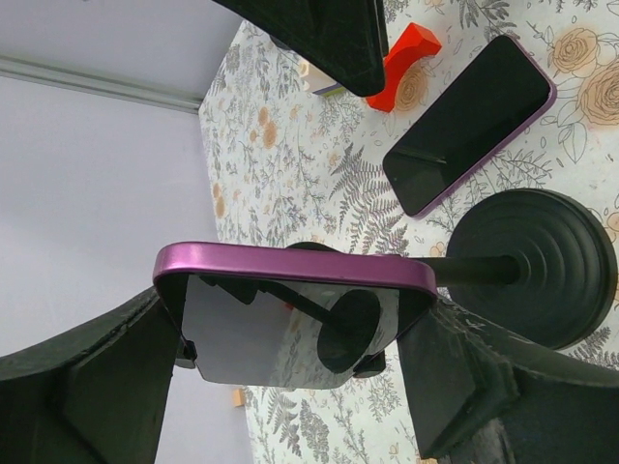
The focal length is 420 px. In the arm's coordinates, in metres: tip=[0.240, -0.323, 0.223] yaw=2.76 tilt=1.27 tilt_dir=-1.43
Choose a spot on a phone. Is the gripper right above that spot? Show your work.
Phone: at (500, 94)
Where the gripper would land: (568, 286)
Gap right in the picture ≈ -0.038 m
Gap up in the picture ≈ 0.139 m
Picture right, in the arm's axes = (cos(yaw), sin(yaw)) = (cos(2.76), sin(2.76)) = (-0.928, 0.372)
Picture up, in the arm's axes = (-sin(yaw), cos(yaw)) = (-0.372, -0.928)
Move = gap right × picture right + gap up × picture up = -0.038 × (-0.928, 0.372) + 0.139 × (-0.372, -0.928) = (-0.016, -0.143) m
New position = tip + move = (0.240, -0.323) + (-0.016, -0.143) = (0.224, -0.466) m
Distance to move = √((-0.016)² + (-0.143)²) = 0.144 m
Lined up (within 0.02 m)? 0.144 ≥ 0.02, so no
